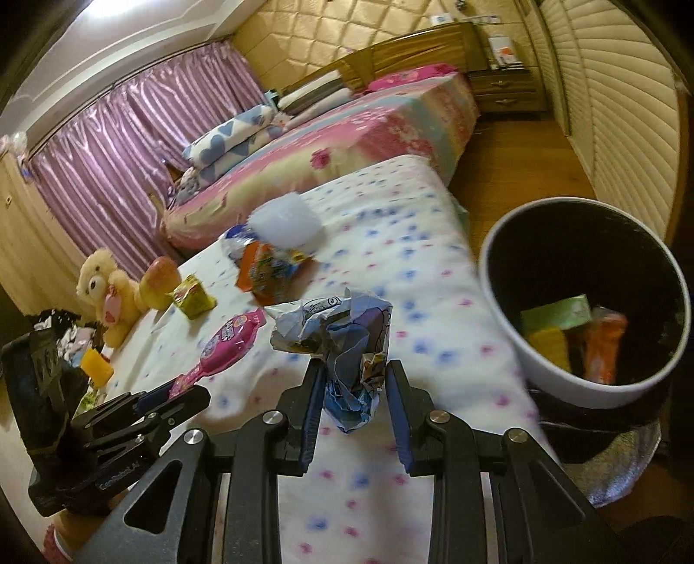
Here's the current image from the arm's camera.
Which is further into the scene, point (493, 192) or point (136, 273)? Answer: Point (136, 273)
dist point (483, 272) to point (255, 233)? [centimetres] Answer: Approx. 22.8 cm
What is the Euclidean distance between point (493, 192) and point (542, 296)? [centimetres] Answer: Approx. 89.9 cm
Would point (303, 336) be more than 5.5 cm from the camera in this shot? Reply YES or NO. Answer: YES
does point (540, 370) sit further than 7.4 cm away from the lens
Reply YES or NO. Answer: YES
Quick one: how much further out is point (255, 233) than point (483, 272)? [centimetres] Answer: Approx. 10.2 cm
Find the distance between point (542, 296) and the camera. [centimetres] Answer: Approx. 22.9 cm
